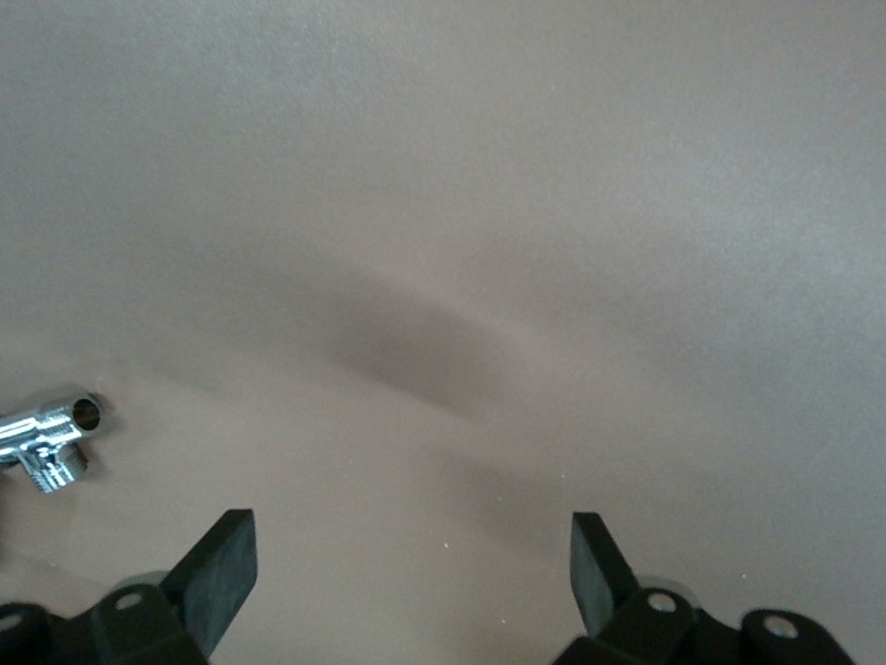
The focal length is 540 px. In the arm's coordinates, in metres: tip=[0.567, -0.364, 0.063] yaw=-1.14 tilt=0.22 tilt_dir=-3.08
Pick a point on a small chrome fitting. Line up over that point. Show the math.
Small chrome fitting: at (49, 437)
Where the gripper would land: (436, 436)
Offset right in the image ≈ -0.166 m
Offset up in the image ≈ 0.004 m
Image right, in the arm's axes = (cos(yaw), sin(yaw)) = (cos(-1.14), sin(-1.14)) = (0.418, -0.909)
Image up, in the arm's axes = (-sin(yaw), cos(yaw)) = (0.909, 0.418)
Move = offset right × image right + offset up × image up = -0.166 × (0.418, -0.909) + 0.004 × (0.909, 0.418) = (-0.066, 0.153) m
Goal = tip + move = (0.567, -0.364) + (-0.066, 0.153) = (0.501, -0.211) m
Distance to move = √((-0.066)² + 0.153²) = 0.167 m
Lined up before moving (within 0.02 m)? 0.167 ≥ 0.02, so no
